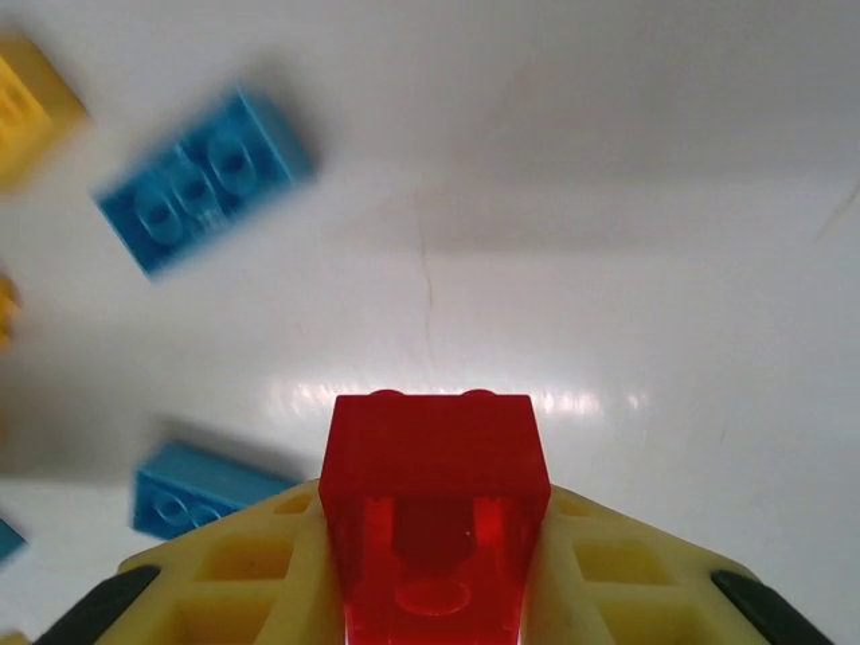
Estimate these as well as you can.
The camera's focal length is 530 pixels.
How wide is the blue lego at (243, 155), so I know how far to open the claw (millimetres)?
I'd put it at 30 mm.
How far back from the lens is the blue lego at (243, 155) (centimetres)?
I'd say 16.1 cm.
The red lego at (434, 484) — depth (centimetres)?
Maybe 7.9 cm.
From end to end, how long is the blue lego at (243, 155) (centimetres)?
6.7 cm end to end.
